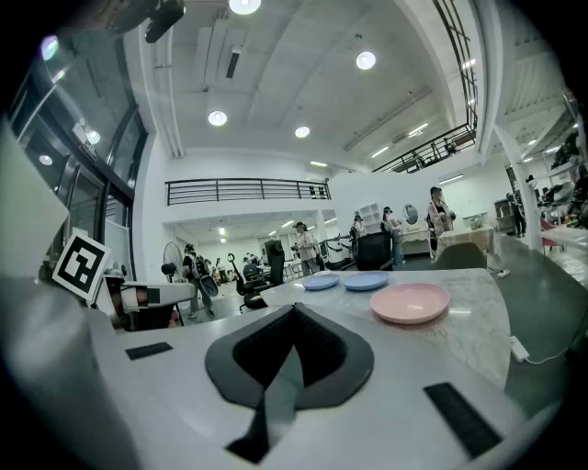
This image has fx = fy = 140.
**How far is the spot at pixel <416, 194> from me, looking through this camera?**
2944 millimeters, roughly.

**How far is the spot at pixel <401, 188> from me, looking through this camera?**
3243 millimeters, roughly.

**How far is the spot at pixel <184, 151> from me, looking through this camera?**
3369 millimeters, roughly.

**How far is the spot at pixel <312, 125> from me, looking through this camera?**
4760 millimeters, roughly.

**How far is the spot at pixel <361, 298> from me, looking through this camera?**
502 millimeters, roughly.

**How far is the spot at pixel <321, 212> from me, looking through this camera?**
5284 millimeters, roughly.

